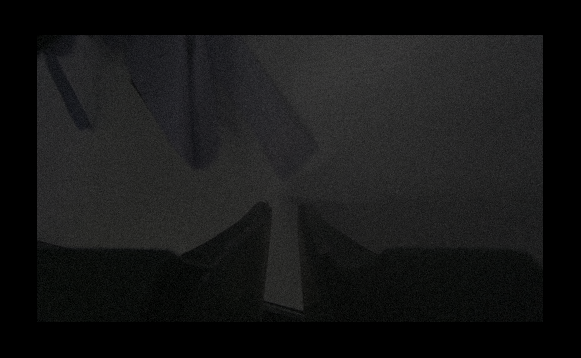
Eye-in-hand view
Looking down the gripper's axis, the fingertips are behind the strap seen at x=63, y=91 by 14.2 cm.
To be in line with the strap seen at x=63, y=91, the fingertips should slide 21.8 cm left.
